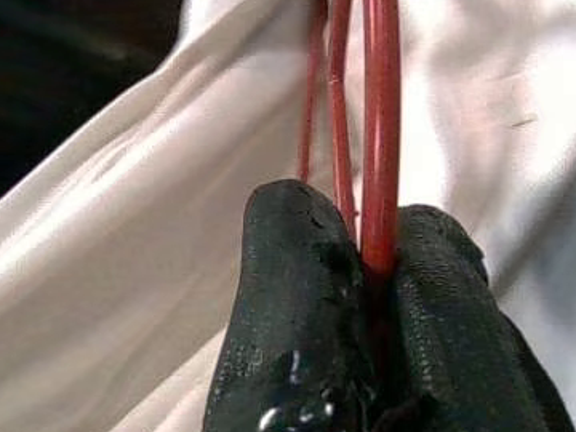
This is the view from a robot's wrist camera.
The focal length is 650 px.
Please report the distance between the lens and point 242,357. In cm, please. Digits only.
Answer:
6.4
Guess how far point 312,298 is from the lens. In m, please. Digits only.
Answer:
0.066
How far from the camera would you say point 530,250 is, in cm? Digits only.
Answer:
16.5
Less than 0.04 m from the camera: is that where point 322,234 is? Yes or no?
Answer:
no
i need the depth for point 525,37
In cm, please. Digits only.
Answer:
17.7
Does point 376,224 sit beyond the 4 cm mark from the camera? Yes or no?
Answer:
yes
